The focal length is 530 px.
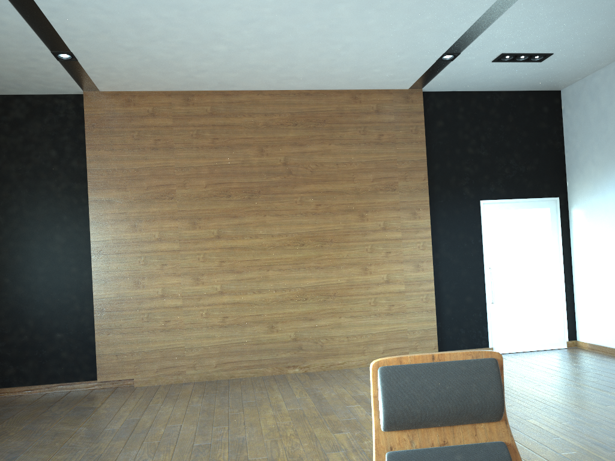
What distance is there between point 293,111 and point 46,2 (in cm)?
326

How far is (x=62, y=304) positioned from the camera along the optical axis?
21.7 ft

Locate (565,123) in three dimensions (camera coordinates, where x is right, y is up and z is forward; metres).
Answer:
(3.70, 1.89, 7.64)

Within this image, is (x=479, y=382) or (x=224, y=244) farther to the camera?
(x=224, y=244)

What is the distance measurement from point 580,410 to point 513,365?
6.52 ft

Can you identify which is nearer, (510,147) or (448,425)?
(448,425)

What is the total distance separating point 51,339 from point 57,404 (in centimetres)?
101

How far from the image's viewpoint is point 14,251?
6561 mm

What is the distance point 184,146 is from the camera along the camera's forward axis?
22.3ft

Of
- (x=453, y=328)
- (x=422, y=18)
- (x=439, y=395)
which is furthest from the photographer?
(x=453, y=328)

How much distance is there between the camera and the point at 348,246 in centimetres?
708

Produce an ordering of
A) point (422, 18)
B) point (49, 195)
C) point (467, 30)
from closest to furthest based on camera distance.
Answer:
point (422, 18), point (467, 30), point (49, 195)

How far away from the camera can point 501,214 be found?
7.54 meters

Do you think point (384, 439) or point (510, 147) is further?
point (510, 147)

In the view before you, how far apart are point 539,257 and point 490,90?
247 centimetres

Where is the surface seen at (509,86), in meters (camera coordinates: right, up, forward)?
(2.81, 2.34, 7.40)

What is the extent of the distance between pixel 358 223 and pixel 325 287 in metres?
0.97

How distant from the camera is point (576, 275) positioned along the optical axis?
758 cm

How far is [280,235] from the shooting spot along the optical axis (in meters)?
6.95

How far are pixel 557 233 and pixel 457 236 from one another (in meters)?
1.50

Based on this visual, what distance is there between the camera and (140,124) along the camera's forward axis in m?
6.72

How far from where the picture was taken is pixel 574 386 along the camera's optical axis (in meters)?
5.46

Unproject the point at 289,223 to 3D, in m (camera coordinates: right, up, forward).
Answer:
(-0.24, 0.41, 6.97)
